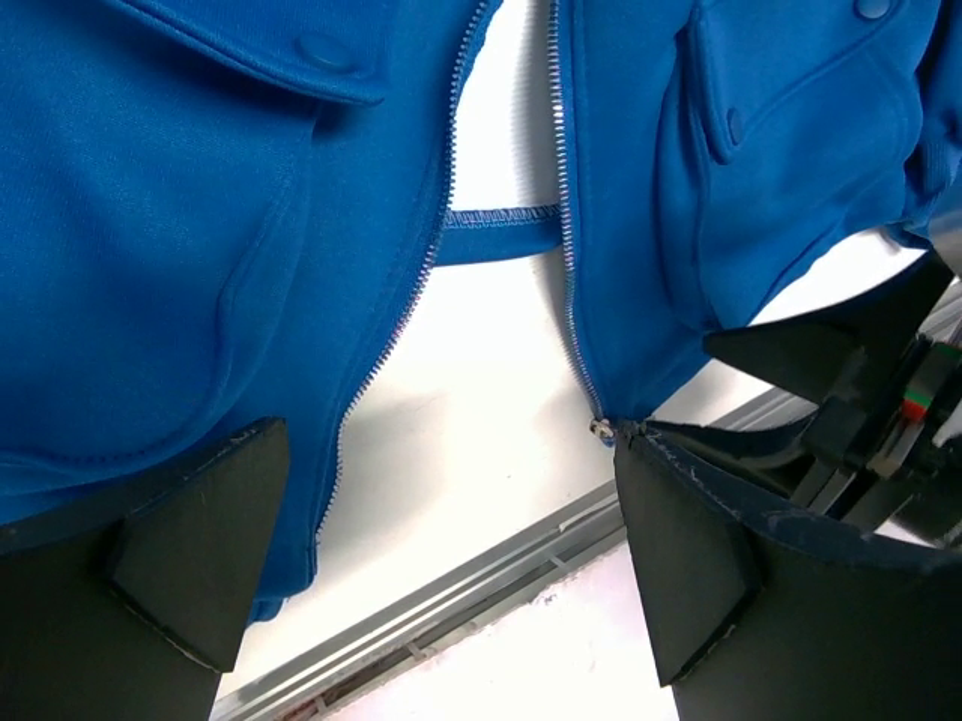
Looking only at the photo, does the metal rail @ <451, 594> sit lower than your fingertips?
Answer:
Yes.
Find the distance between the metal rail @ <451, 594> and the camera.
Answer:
Approx. 297 millimetres.
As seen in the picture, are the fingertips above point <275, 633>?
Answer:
Yes.
